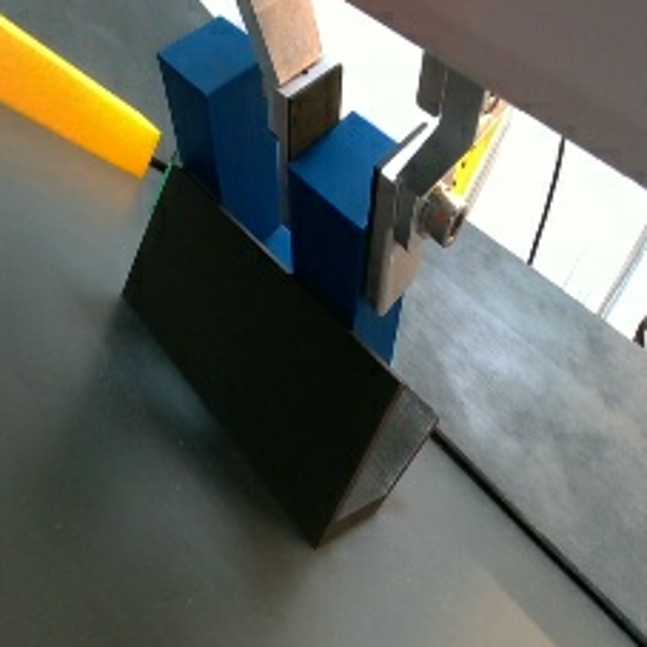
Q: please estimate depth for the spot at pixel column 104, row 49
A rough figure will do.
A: approximately 44 cm
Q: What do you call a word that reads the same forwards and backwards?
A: A palindrome
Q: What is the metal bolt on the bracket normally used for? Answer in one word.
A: Fastening
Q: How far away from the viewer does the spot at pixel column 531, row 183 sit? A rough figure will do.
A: approximately 56 cm
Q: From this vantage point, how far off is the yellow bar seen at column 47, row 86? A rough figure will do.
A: approximately 32 cm
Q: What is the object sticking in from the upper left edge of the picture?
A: A yellow bar, like a handle
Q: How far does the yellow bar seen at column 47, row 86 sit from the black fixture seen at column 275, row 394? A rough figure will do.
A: approximately 28 cm
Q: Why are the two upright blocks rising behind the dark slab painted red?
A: They aren't red; they're blue.
